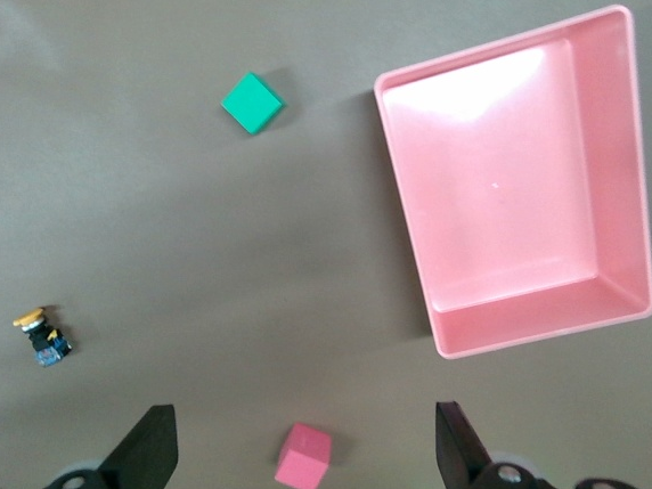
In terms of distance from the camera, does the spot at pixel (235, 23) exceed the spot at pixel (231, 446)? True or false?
false
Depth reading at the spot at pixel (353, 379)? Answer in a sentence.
By my estimate, the spot at pixel (353, 379) is 638 millimetres from the camera.
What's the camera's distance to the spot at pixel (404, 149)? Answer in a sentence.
The z-distance from the camera to the spot at pixel (404, 149) is 537 millimetres.
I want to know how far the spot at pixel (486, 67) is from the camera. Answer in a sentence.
Relative to the camera, the spot at pixel (486, 67) sits at a depth of 501 millimetres.
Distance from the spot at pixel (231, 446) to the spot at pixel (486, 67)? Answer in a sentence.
Going straight from the spot at pixel (486, 67) to the spot at pixel (231, 446) covers 645 millimetres.
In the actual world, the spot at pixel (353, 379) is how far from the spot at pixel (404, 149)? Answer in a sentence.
The vector from the spot at pixel (353, 379) to the spot at pixel (404, 149) has a length of 331 millimetres.
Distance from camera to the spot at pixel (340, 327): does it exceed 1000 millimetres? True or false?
false
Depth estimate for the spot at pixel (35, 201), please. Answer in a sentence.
The depth at the spot at pixel (35, 201) is 593 millimetres.
